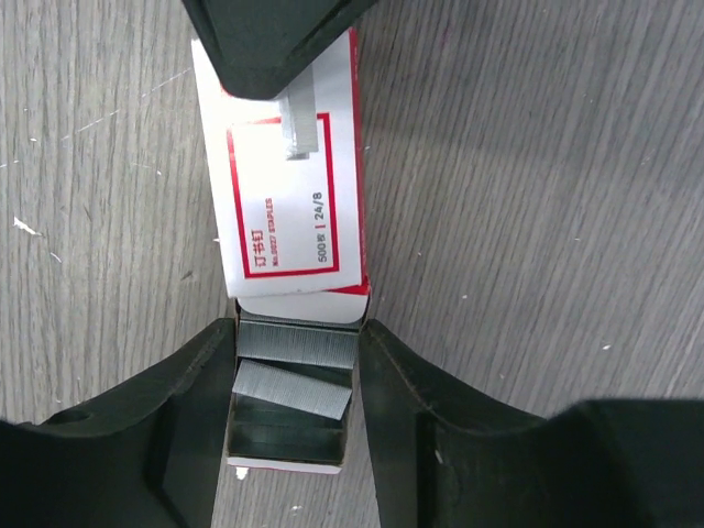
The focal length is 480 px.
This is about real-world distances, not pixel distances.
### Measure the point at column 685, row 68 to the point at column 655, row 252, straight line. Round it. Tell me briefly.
About 5cm apart.

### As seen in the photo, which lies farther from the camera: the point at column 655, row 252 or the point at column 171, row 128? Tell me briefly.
The point at column 655, row 252 is more distant.

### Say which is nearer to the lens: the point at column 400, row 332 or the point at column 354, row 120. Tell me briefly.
The point at column 354, row 120, it seems.

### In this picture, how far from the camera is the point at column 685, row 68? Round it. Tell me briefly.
It's 14cm away.

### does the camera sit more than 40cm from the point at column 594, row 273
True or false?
false

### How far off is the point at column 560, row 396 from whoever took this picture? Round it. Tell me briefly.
Looks like 17cm.

